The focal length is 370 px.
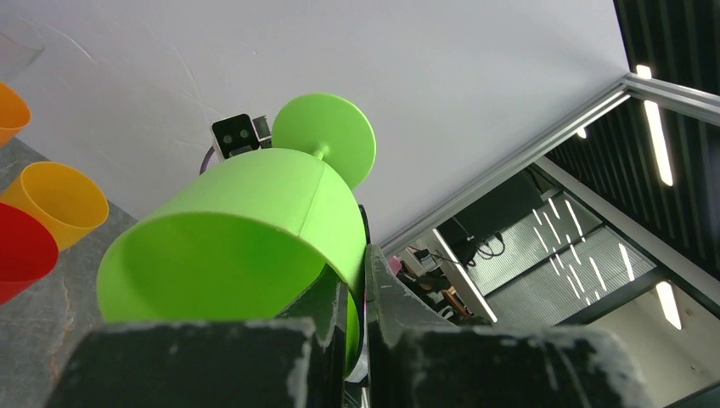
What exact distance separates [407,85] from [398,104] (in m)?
0.04

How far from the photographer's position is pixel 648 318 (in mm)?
3147

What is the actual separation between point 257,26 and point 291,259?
542 mm

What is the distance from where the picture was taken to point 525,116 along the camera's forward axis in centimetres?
75.8

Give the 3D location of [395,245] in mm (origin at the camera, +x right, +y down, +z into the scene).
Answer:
(68, 92, 848)

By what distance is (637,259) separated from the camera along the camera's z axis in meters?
3.28

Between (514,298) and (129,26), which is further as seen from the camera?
(514,298)

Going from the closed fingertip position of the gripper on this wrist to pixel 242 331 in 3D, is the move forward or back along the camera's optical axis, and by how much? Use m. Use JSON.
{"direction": "back", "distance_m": 0.116}

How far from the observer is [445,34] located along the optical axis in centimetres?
64.1

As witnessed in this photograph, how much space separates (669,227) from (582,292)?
88.5 centimetres

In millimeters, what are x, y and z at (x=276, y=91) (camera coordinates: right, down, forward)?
(-157, -200, 643)

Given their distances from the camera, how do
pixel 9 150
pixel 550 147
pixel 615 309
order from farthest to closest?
pixel 615 309, pixel 550 147, pixel 9 150

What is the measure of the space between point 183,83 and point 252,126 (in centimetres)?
31.5

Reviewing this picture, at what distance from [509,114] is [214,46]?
565 millimetres

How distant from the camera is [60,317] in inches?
18.26

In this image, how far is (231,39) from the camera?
1.931 ft

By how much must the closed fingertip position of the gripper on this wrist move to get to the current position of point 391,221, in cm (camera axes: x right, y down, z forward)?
(6.1, 1.8, 68.9)

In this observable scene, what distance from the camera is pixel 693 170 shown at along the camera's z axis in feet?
8.01

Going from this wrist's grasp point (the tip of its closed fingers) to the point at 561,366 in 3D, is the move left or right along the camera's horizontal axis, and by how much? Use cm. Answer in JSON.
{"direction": "right", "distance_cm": 1.9}

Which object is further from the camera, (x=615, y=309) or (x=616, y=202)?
(x=616, y=202)

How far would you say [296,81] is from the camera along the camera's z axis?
2.100 feet

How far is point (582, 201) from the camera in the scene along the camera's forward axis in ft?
12.26

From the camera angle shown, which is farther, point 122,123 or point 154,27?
point 122,123

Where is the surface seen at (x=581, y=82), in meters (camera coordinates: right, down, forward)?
(0.438, -0.248, 0.740)

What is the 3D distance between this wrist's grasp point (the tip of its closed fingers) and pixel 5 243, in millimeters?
369

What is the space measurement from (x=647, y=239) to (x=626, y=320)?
0.75 metres

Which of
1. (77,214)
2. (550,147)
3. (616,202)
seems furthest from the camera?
(616,202)
